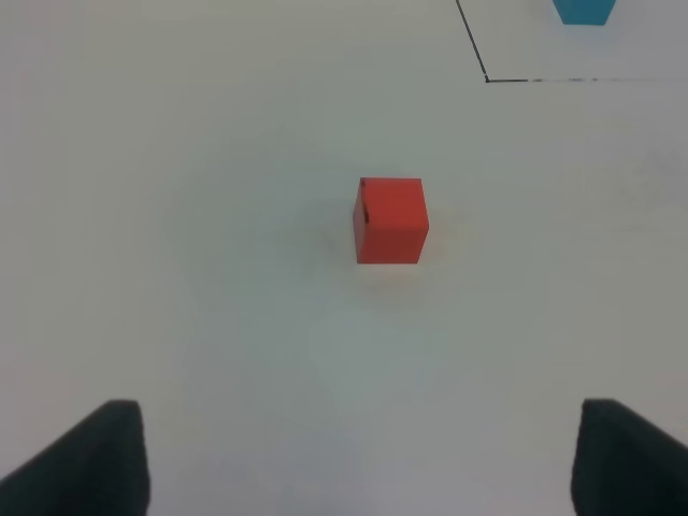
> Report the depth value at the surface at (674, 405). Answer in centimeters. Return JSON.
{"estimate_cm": 38.7}
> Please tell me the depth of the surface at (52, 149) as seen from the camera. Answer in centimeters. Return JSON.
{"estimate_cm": 46.1}
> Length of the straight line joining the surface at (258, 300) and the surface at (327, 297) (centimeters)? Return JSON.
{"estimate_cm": 4.3}
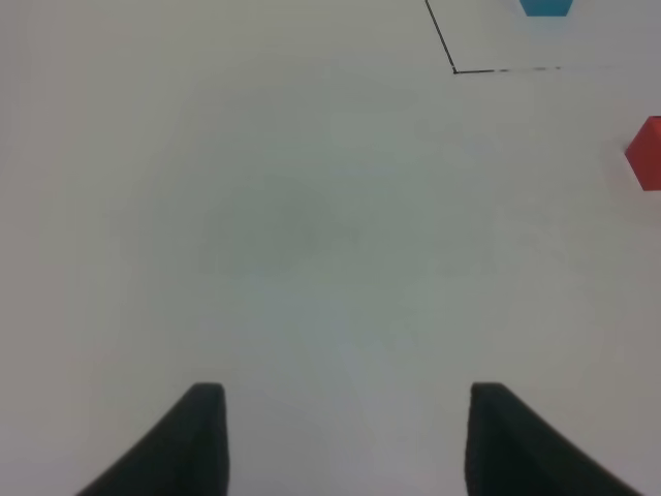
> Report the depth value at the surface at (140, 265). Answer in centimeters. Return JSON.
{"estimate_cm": 41.0}
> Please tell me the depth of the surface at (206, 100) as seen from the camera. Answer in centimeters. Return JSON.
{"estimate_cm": 50.0}
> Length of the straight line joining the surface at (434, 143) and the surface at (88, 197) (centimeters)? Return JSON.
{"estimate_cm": 25.8}
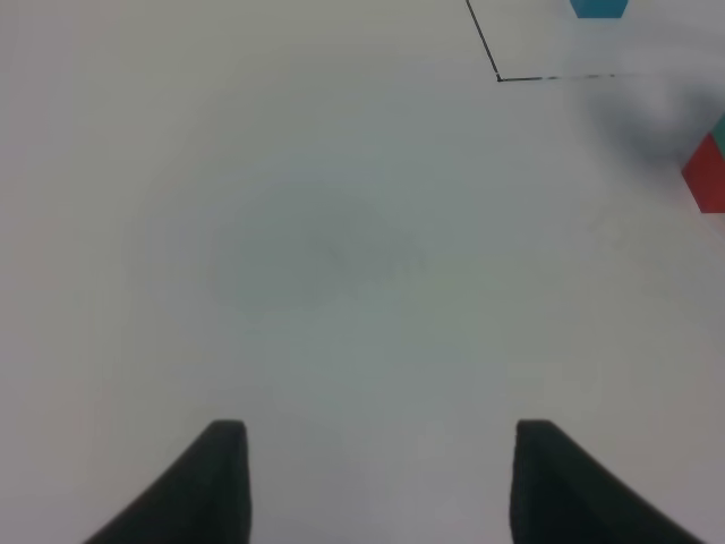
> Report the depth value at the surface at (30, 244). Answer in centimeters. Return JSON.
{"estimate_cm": 42.3}
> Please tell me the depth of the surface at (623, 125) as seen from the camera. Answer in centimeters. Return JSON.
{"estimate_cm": 52.0}
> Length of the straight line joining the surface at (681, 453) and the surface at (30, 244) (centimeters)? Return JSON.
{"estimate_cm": 39.4}
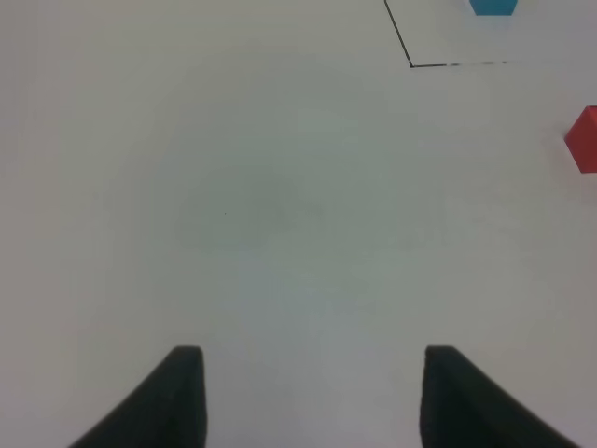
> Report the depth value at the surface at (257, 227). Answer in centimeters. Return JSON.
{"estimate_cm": 42.3}
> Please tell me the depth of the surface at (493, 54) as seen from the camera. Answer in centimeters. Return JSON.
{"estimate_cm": 55.8}
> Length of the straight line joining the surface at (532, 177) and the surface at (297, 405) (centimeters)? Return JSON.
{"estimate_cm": 27.2}
